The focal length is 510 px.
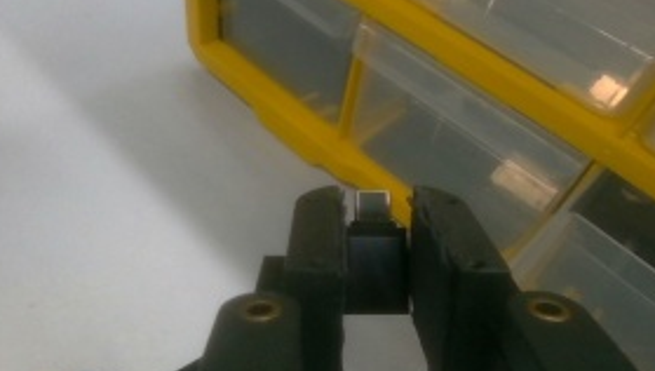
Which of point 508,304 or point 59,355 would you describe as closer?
point 508,304

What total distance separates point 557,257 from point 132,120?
0.255 m

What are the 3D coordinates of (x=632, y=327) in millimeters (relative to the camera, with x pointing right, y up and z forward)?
(112, -52, 185)

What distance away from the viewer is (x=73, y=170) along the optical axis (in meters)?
0.290

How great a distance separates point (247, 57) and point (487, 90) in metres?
0.179

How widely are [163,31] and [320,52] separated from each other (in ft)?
0.536

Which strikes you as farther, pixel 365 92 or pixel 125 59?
pixel 125 59

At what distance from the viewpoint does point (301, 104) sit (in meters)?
0.318

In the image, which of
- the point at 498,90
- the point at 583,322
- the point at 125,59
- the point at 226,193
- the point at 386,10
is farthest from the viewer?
the point at 125,59

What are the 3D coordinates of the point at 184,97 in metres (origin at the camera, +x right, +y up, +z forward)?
(-0.096, 0.059, 0.343)

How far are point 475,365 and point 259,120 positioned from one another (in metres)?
0.279

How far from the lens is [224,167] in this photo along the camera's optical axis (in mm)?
306

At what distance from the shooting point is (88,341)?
0.227 metres

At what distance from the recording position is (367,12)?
23.6 centimetres

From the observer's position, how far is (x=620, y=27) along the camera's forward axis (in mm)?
173

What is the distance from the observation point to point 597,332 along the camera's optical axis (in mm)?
64

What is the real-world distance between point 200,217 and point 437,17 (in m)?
0.160

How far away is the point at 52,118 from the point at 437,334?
1.009ft

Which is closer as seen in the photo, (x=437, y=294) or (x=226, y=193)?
(x=437, y=294)

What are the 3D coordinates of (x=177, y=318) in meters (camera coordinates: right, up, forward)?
(-0.071, -0.063, 0.241)

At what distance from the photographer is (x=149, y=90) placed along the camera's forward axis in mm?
342

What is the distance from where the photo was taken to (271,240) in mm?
276

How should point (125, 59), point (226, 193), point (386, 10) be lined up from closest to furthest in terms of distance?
point (386, 10), point (226, 193), point (125, 59)
